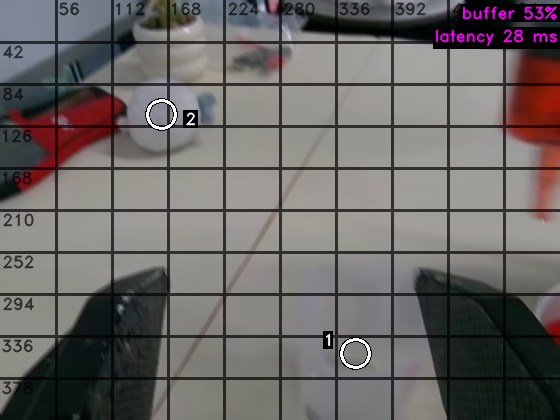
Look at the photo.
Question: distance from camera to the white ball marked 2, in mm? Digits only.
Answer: 463

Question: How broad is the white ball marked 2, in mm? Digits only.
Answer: 78

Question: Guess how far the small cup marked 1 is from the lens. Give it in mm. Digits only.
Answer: 298

